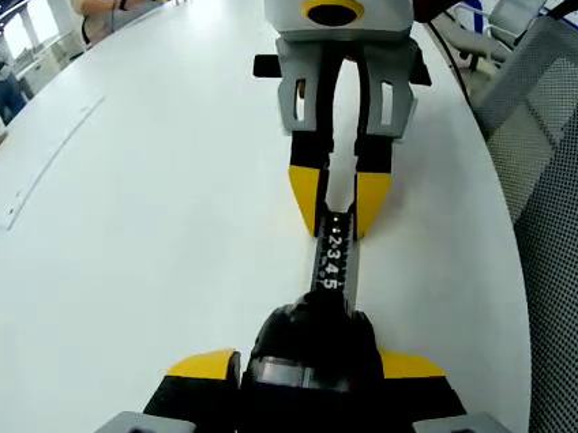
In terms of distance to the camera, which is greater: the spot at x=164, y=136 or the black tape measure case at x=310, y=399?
the spot at x=164, y=136

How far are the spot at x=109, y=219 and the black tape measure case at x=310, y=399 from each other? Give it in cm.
around 25 cm

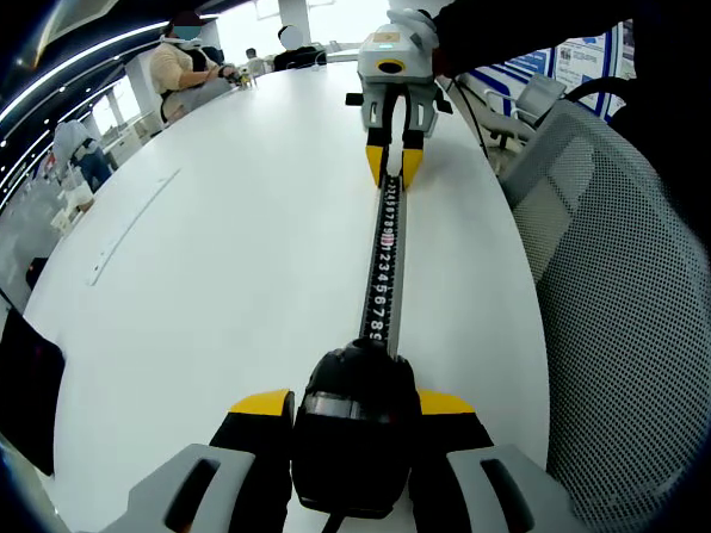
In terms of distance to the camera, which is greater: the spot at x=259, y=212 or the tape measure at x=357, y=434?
the spot at x=259, y=212

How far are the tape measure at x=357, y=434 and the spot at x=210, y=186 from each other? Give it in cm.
around 40 cm

